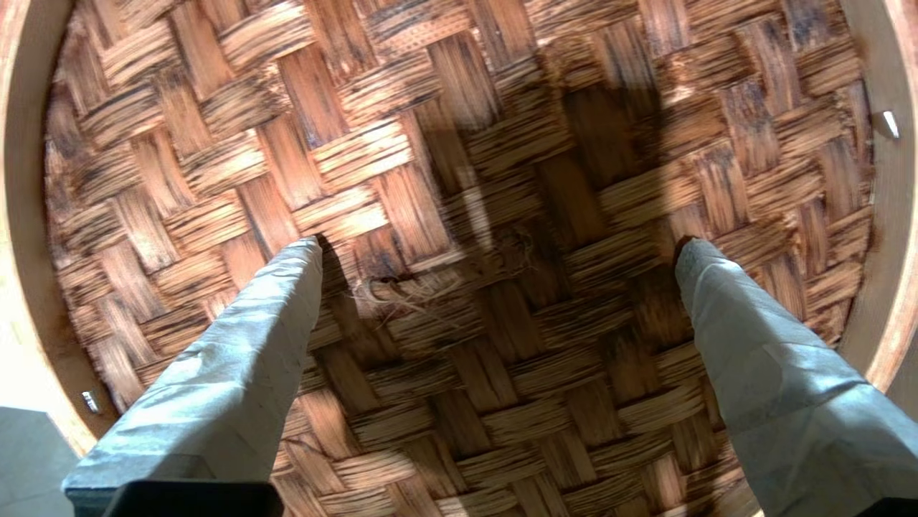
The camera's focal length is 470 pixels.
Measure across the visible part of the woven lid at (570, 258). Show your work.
True size: about 25.0 cm
Edge pixels: (54, 258), (862, 258)
Size in pixels = 862 - 54 = 808 px
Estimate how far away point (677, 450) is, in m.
0.150
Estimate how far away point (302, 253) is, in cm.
12.6
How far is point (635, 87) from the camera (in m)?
0.122
